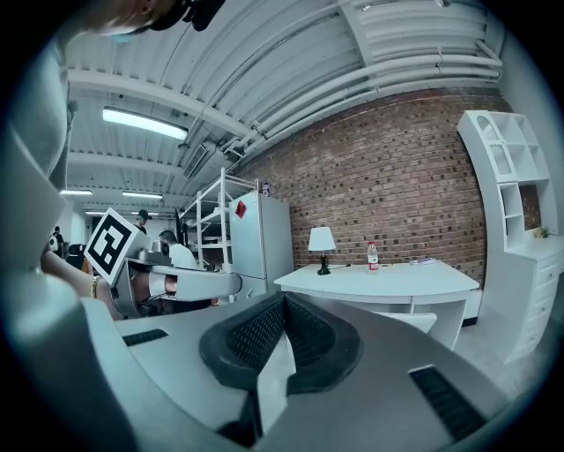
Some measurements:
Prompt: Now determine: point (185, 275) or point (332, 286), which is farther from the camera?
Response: point (332, 286)

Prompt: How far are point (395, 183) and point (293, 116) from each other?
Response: about 1.379 metres

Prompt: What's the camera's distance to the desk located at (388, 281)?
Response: about 0.639 metres

